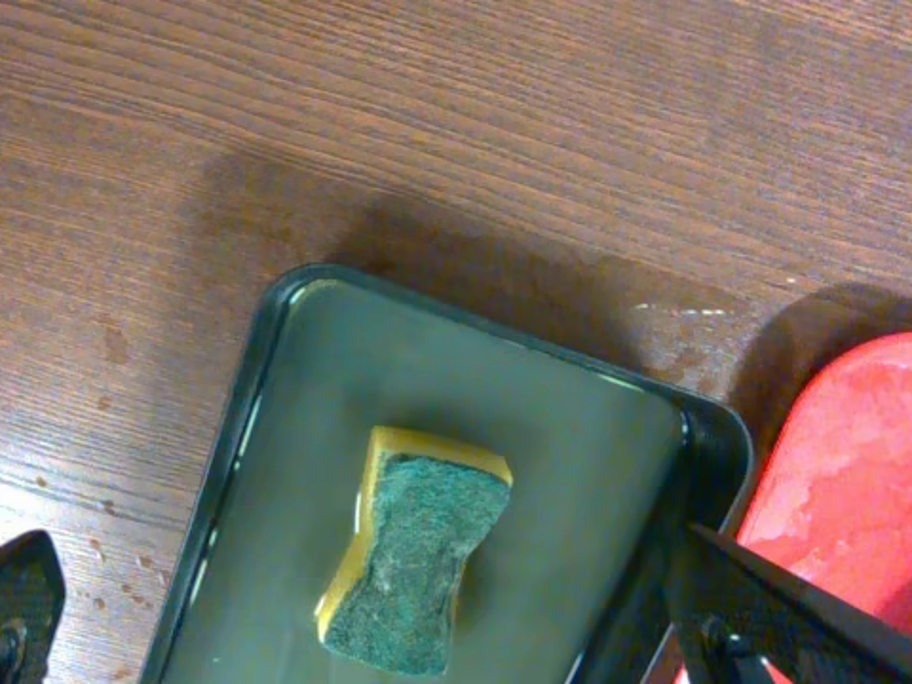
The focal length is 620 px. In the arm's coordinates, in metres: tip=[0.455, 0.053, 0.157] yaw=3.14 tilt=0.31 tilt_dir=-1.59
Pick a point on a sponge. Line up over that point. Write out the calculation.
Sponge: pixel (436, 481)
Where the gripper would land: (365, 366)
Error right in the image ≈ 0.027 m
Error up in the image ≈ -0.037 m
Image right, in the arm's axes = (cos(yaw), sin(yaw)) = (cos(3.14), sin(3.14)) = (-1.000, 0.002)
Image up, in the arm's axes = (-sin(yaw), cos(yaw)) = (-0.002, -1.000)
Move = error right × image right + error up × image up = 0.027 × (-1.000, 0.002) + (-0.037) × (-0.002, -1.000) = (-0.027, 0.037) m
Goal = tip + move = (0.455, 0.053) + (-0.027, 0.037) = (0.428, 0.090) m
Distance to move = √((-0.027)² + 0.037²) = 0.046 m
Lined up before the move (within 0.02 m)? 0.046 ≥ 0.02, so no
